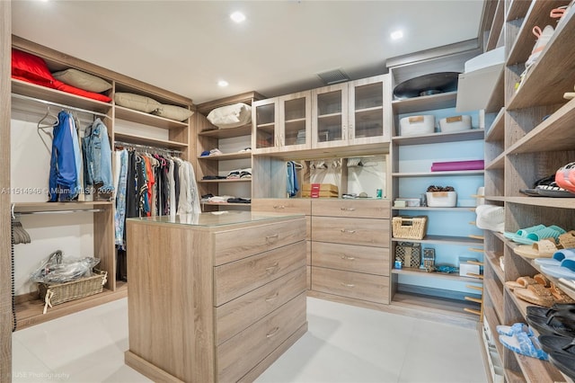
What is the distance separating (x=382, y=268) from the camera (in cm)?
266

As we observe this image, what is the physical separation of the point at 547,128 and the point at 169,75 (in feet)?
10.5

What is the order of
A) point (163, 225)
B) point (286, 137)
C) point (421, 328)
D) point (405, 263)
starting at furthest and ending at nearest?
point (286, 137), point (405, 263), point (421, 328), point (163, 225)

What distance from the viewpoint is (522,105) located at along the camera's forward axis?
1.25m

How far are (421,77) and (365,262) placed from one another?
1802 mm

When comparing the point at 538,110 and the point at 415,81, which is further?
the point at 415,81

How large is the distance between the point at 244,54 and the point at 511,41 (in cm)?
202

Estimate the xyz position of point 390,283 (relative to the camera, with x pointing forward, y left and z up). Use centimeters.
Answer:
(264, -99, -89)

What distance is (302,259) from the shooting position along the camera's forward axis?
7.11 feet

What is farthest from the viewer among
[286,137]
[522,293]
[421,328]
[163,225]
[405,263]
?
[286,137]

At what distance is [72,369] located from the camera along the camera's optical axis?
176 centimetres

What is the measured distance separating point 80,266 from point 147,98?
1.98 metres

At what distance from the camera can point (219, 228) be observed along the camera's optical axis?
1.44 metres

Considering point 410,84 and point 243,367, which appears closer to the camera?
point 243,367

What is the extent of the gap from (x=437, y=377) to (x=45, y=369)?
8.12 feet

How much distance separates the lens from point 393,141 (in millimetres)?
2725

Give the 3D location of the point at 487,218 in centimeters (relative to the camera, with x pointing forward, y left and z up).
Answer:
(170, -124, -16)

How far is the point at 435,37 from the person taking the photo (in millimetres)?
2295

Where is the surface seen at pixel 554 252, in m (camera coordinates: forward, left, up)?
(0.87, -0.85, -0.19)

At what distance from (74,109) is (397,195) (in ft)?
11.3

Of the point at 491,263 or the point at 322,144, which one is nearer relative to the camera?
the point at 491,263

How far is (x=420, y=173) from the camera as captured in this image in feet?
8.36

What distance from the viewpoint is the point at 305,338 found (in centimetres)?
212
